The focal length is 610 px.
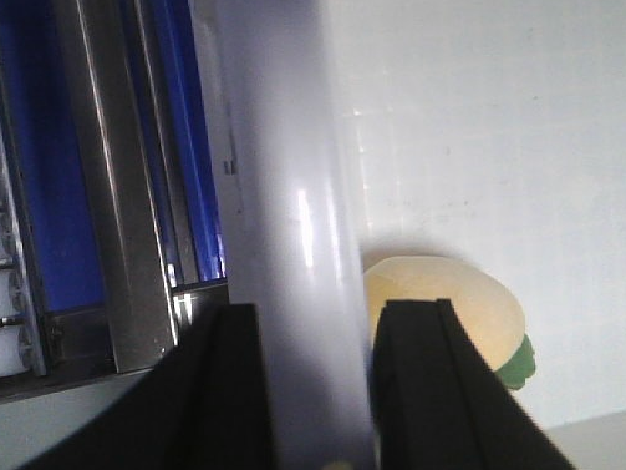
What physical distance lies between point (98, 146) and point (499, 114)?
0.758 ft

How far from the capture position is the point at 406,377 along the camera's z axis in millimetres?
88

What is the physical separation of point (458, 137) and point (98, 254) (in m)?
0.205

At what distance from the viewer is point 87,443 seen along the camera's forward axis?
0.075 m

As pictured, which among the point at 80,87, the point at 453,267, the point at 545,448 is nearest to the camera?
the point at 545,448

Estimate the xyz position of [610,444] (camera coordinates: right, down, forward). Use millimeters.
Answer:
(155, 108, 325)

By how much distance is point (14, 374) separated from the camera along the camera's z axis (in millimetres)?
387

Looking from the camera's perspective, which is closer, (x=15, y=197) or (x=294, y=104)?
(x=294, y=104)

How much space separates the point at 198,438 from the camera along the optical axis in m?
0.081

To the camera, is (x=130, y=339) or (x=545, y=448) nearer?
(x=545, y=448)

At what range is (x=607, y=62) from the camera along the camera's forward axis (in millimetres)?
326

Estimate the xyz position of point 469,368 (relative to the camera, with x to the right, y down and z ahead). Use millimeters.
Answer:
(23, 19, 90)

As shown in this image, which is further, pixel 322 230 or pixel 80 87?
pixel 80 87

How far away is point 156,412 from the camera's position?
80 millimetres

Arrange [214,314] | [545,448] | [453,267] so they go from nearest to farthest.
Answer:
[545,448] → [214,314] → [453,267]

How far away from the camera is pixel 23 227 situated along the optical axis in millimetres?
388

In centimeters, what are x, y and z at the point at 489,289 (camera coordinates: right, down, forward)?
(8.3, 2.6, 29.0)

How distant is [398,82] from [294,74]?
0.232 m

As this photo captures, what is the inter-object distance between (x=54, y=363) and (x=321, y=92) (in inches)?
14.27

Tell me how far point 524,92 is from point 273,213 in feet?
0.884

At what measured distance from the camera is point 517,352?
29.6cm

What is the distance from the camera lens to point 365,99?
1.002 feet
